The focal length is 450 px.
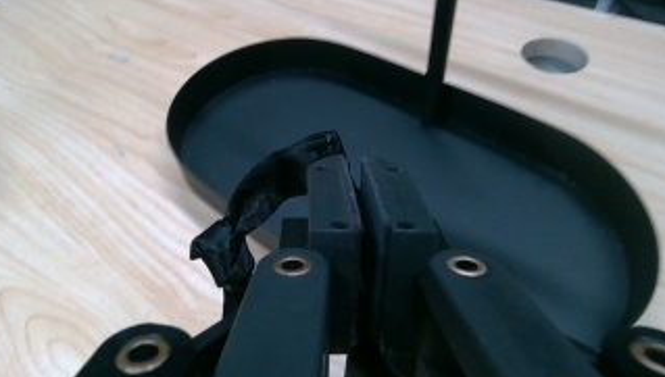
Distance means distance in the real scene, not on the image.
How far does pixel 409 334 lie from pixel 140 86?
1.153ft

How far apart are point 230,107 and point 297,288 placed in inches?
11.53

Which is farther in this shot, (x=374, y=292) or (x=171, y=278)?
(x=171, y=278)

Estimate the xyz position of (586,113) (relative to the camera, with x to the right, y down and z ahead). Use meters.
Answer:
(0.176, -0.052, 0.318)

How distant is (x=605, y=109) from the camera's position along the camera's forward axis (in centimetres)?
32.1

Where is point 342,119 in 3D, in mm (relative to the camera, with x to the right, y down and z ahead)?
(7, -49, 323)

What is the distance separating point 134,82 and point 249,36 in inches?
4.28

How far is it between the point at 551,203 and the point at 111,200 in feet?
0.885

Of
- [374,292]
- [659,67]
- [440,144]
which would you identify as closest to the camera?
[374,292]

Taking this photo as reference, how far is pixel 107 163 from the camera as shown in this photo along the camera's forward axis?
310 mm

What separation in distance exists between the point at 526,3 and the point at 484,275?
42.4 centimetres

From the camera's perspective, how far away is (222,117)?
332 mm

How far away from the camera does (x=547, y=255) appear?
0.801ft

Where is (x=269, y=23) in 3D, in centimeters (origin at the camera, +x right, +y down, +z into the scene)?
(-5.9, -15.5, 42.0)

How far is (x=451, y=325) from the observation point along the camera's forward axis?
6.4cm

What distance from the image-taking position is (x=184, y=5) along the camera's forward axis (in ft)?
1.483

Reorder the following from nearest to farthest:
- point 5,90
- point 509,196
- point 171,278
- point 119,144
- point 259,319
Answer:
point 259,319 < point 171,278 < point 509,196 < point 119,144 < point 5,90

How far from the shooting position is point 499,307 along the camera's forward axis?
62mm

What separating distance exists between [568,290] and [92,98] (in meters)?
0.361

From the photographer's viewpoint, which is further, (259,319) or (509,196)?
(509,196)

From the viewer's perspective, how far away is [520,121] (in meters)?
0.274

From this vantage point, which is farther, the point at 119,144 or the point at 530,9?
the point at 530,9

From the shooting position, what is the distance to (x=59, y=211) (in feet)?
0.933
